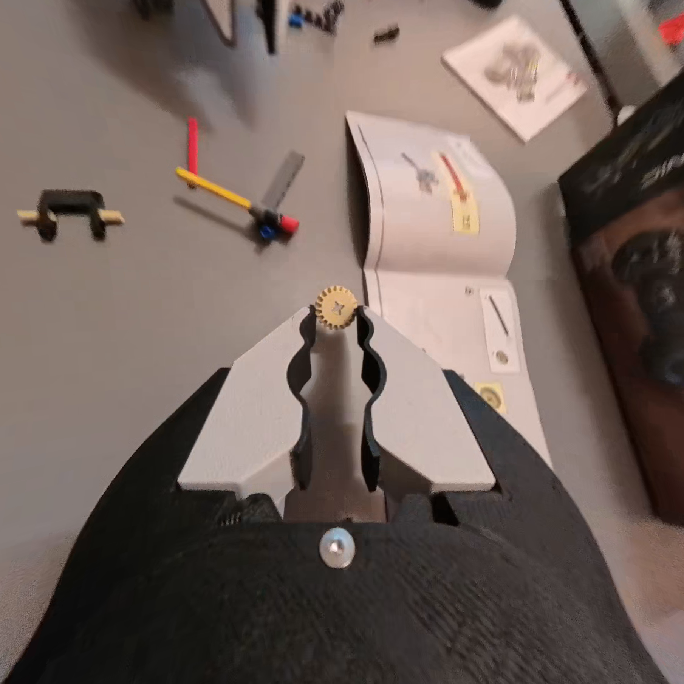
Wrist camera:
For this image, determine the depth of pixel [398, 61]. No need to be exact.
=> About 10 inches
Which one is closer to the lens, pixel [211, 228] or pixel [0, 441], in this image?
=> Pixel [0, 441]
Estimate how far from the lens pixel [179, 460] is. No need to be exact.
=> About 3 inches
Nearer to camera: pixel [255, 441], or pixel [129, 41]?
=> Pixel [255, 441]
